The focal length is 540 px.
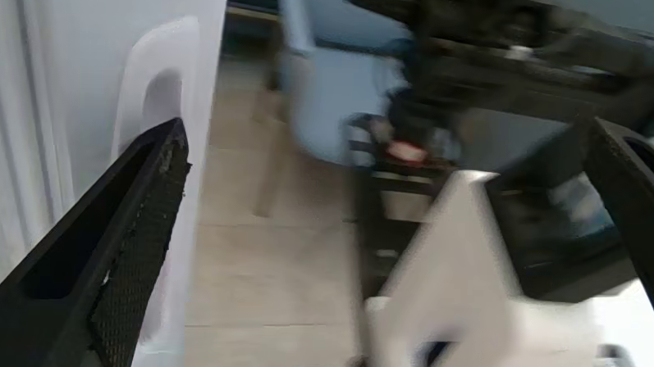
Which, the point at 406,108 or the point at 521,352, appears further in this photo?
the point at 406,108

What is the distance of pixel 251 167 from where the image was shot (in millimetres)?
1859

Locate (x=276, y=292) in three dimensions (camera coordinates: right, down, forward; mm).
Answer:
(-144, 313, 1563)

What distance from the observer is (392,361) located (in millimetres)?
534

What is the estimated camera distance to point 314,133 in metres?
1.432

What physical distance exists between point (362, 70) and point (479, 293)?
4.660 ft

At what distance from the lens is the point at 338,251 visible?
1.715m

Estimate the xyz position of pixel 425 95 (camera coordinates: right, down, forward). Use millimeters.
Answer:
(125, -113, 664)

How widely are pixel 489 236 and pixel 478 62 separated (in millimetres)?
345

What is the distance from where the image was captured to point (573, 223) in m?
0.347

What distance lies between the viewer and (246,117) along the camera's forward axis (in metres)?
2.016

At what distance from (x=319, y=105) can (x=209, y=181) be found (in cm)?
48.8

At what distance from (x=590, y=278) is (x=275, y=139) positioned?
1.719 m

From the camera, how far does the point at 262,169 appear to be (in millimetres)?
1866

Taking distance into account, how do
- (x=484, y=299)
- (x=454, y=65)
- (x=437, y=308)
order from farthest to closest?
(x=454, y=65), (x=437, y=308), (x=484, y=299)

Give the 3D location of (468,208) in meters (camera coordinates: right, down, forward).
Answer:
(0.105, 0.018, 0.390)

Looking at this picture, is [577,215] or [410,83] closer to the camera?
[577,215]

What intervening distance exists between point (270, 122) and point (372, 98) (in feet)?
1.782

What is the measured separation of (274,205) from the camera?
1.777 m

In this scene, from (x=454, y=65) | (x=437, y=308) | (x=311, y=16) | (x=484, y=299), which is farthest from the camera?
(x=311, y=16)

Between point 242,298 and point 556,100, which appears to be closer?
point 556,100

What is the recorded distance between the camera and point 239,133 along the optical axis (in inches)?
76.63

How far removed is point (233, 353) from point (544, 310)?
1.196 m
